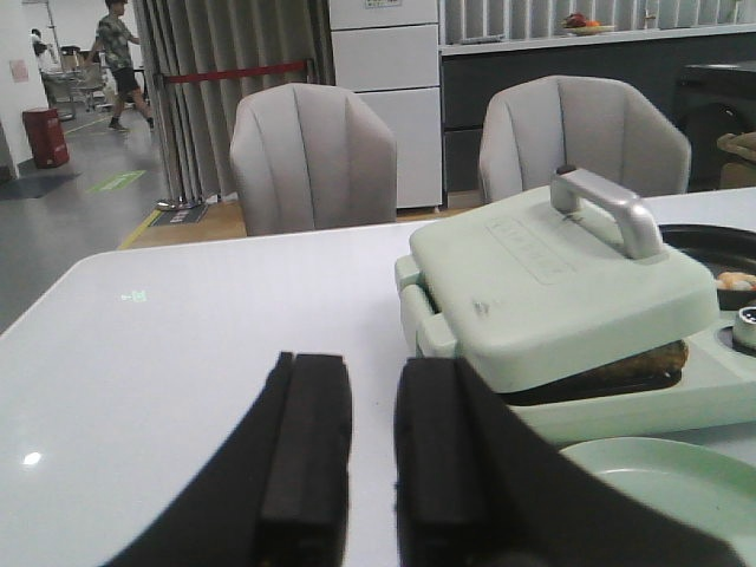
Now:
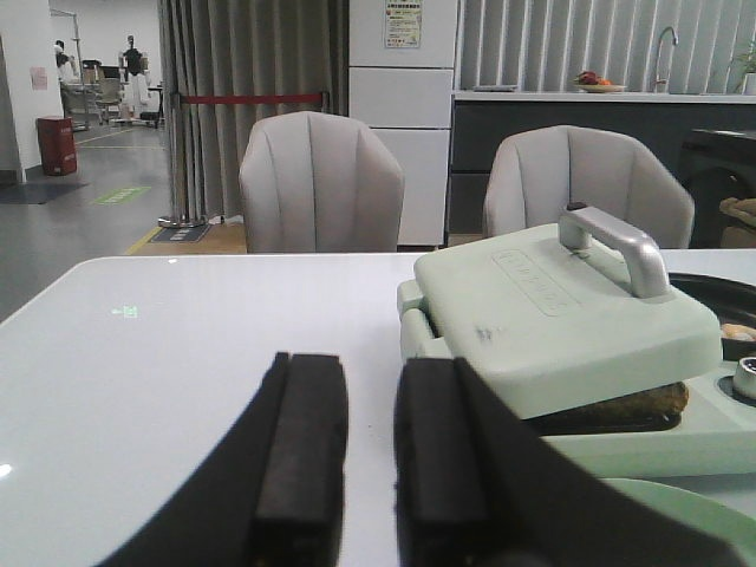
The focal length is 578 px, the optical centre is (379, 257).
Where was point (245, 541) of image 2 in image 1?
on the gripper
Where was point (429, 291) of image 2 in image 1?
[426, 266]
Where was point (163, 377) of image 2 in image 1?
[173, 372]
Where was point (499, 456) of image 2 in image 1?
on the gripper
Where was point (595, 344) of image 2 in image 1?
[592, 311]
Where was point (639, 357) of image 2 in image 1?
[635, 320]
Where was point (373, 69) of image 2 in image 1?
[356, 31]
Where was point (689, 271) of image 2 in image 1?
[686, 220]
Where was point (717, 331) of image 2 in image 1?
[712, 288]
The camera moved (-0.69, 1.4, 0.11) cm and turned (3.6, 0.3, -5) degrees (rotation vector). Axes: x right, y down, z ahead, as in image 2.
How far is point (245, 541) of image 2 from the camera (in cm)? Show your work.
Match in image 1: it moves with the camera, so can't triangulate
Depth by eye: about 6.3 cm
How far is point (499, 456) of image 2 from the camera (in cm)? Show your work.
Match in image 1: it moves with the camera, so can't triangulate
Depth by eye: about 7.7 cm
